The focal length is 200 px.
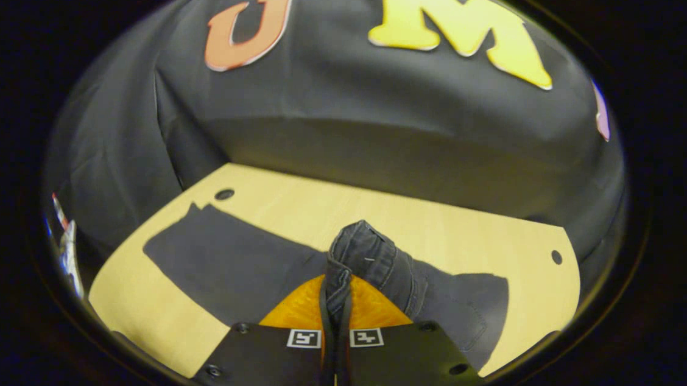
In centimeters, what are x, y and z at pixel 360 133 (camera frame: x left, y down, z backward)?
(-3.1, -12.3, -34.2)

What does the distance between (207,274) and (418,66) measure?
501 millimetres

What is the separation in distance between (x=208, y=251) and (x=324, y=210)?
23.9cm

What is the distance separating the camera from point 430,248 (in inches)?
11.91

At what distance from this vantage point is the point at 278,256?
0.28 metres

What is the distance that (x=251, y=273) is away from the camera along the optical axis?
0.793ft

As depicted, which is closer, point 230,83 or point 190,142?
point 230,83

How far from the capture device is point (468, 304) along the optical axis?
18.8cm

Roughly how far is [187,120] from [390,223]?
0.59 m

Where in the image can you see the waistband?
[362,258]

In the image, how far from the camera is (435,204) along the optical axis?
40.1cm

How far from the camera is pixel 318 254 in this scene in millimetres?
287

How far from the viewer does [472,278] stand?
234 mm

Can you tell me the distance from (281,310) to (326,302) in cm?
2.8

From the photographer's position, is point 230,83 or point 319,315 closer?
point 319,315

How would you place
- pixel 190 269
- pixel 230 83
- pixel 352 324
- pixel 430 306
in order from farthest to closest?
pixel 230 83 → pixel 190 269 → pixel 430 306 → pixel 352 324

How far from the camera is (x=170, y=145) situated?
39.2cm

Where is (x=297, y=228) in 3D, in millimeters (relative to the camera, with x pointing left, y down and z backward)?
(82, 73, -341)
